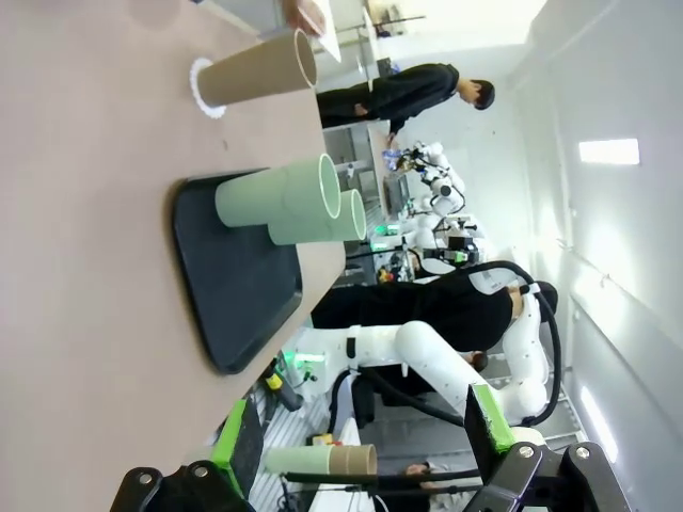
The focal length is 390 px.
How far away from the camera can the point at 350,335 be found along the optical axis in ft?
3.358

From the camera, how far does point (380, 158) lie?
2.372 m

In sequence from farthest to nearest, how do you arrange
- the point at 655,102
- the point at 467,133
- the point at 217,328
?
the point at 467,133 > the point at 655,102 > the point at 217,328

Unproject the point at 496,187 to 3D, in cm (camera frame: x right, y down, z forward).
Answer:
(208.5, -101.2, 483.5)

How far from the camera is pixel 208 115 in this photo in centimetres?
51.9

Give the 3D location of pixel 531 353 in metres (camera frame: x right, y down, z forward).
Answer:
(0.528, 0.249, 0.964)

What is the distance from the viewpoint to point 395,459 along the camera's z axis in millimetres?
3580

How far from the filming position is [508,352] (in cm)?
100.2

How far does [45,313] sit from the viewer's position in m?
0.247

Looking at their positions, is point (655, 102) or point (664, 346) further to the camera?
point (664, 346)

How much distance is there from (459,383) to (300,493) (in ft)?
1.592

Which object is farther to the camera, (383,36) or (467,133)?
(467,133)

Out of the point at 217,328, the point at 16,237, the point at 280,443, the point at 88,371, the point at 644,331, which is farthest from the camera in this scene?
the point at 644,331

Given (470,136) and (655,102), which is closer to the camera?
(655,102)

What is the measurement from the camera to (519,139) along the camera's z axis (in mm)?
4596

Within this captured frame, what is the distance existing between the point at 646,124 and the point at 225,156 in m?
2.742

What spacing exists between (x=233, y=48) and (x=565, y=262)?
409.5 centimetres

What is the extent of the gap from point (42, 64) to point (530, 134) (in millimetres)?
4962

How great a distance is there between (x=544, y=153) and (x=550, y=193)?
1.541 feet

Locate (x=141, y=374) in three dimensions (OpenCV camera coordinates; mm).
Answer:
(-199, 112, 345)

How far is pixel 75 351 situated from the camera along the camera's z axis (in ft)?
0.891

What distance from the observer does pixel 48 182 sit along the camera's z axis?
25.9cm

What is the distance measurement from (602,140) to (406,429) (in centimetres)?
343.8
